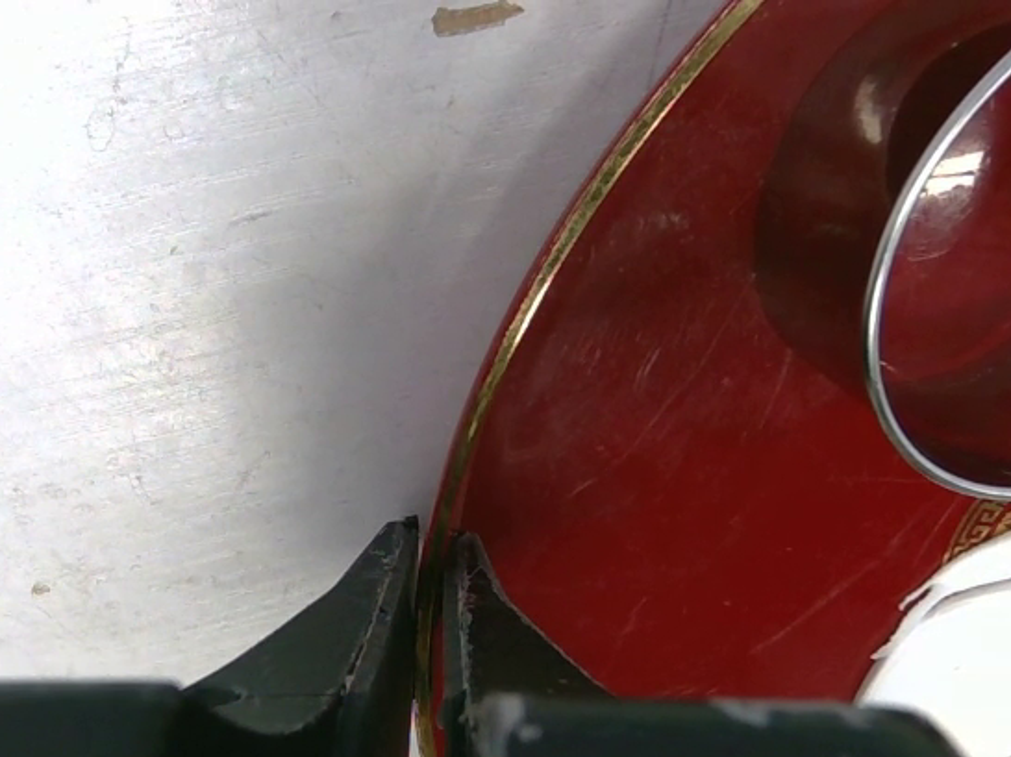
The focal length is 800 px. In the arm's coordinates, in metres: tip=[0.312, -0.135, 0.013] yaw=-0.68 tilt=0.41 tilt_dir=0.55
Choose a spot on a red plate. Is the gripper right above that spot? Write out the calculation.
Red plate: at (689, 495)
Spot straight below the gripper: (429, 537)
Error right in the image ≈ 0.049 m
Error up in the image ≈ 0.008 m
Image right, in the arm's axes = (cos(yaw), sin(yaw)) = (cos(-0.68), sin(-0.68)) = (0.778, -0.629)
Image up, in the arm's axes = (-sin(yaw), cos(yaw)) = (0.629, 0.778)
Move = error right · image right + error up · image up = 0.049 · (0.778, -0.629) + 0.008 · (0.629, 0.778) = (0.043, -0.025) m
Target = tip + move = (0.312, -0.135) + (0.043, -0.025) = (0.355, -0.160) m
Distance to move = √(0.043² + (-0.025)²) = 0.050 m
Lined up (within 0.02 m)? 0.050 ≥ 0.02, so no
